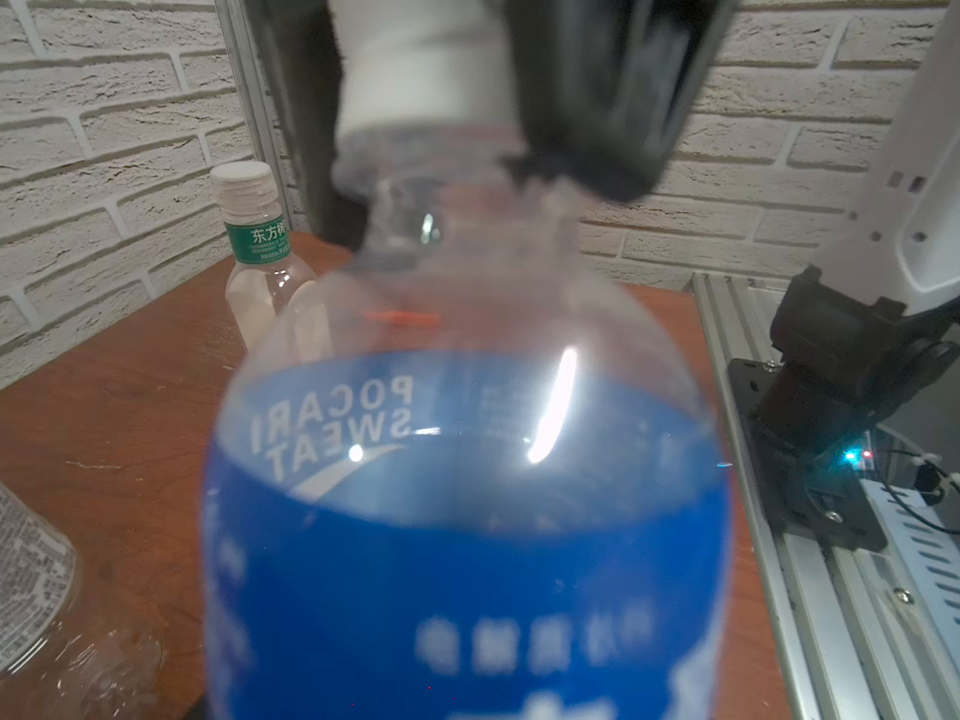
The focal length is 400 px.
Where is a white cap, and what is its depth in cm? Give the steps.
Position in the image: (242, 181)
Endpoints: (215, 198), (275, 185)
Size in pixels = √((275 - 215)² + (198 - 185)²) = 61 px
Actual size ≈ 4.0 cm
Distance = focal length · actual size / size in pixels = 400 · 4.0 / 61 = 26.2 cm
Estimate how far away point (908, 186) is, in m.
0.23
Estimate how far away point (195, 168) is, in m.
0.63
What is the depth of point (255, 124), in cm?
70.2
